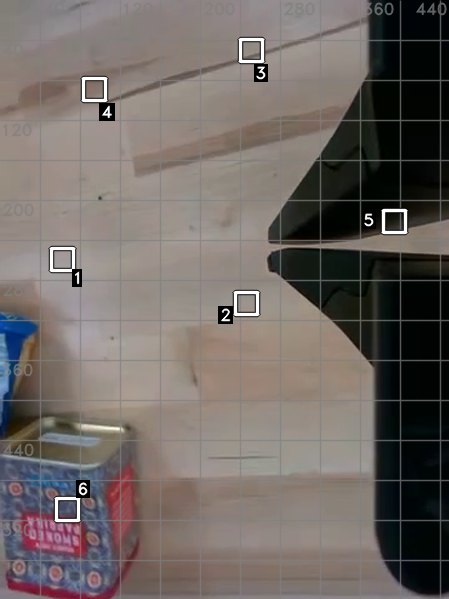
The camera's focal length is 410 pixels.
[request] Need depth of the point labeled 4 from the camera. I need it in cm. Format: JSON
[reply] {"answer_cm": 22.1}
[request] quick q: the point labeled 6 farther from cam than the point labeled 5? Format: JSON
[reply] {"answer": true}
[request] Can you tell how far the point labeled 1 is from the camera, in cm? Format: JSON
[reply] {"answer_cm": 24.3}
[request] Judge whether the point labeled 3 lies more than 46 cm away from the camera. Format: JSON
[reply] {"answer": false}
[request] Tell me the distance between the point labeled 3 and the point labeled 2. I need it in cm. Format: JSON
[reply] {"answer_cm": 13.0}
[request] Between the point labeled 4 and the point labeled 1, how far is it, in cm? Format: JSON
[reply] {"answer_cm": 10.0}
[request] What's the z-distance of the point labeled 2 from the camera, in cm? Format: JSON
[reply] {"answer_cm": 22.0}
